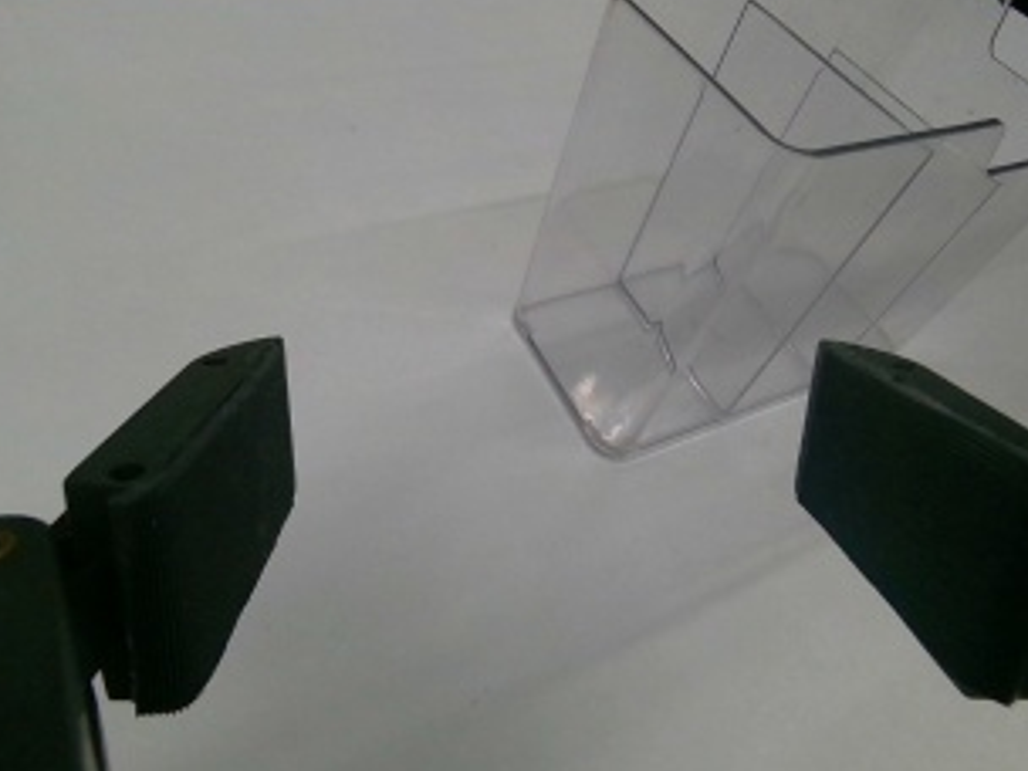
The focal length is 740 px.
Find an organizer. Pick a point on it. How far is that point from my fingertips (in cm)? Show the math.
Where the fingertips would meet: pixel (566, 392), depth ≈ 11.2 cm
Organizer: pixel (779, 228), depth ≈ 13.8 cm
Forward = object depth - fingertip depth = 13.8 - 11.2 = 2.6 cm
Right of the fingertips ≈ 4.3 cm
Down from the fingertips ≈ -3.0 cm
Total distance = √(forward² + right² + down²) = √(2.6² + 4.3² + (-3.0)²) = 5.9 cm
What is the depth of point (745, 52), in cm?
18.4
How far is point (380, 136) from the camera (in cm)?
27.0
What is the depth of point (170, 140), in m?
0.25
